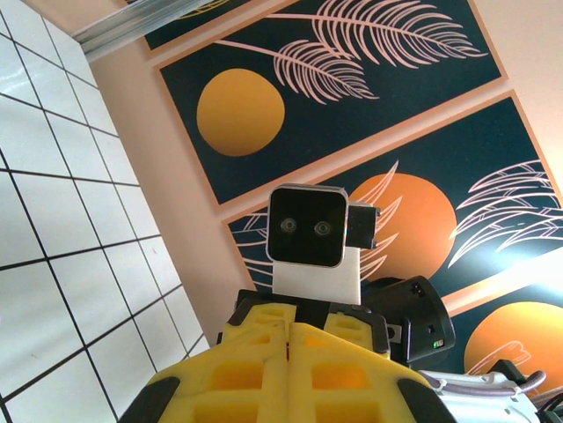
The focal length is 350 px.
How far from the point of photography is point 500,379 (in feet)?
1.209

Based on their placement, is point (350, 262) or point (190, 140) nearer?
point (350, 262)

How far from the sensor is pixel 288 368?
67 millimetres

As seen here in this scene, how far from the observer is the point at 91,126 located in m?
0.569

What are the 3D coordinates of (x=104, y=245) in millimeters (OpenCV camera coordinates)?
(-237, 43, 466)

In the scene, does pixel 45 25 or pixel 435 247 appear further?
pixel 435 247

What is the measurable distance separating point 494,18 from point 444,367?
2.272 ft

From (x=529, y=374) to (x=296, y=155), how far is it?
2.073 feet

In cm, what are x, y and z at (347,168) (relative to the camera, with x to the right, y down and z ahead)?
(13.4, -8.9, 69.3)

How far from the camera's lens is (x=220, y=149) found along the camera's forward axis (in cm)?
71.1

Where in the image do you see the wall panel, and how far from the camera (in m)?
[496, 279], 0.678 m

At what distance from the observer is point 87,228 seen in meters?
0.446

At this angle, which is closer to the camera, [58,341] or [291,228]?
[291,228]

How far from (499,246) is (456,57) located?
1.238ft

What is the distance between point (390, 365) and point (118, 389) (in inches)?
15.82

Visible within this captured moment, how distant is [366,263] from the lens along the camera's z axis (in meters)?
0.695

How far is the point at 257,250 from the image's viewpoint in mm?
710

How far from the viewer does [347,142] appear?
69.2cm
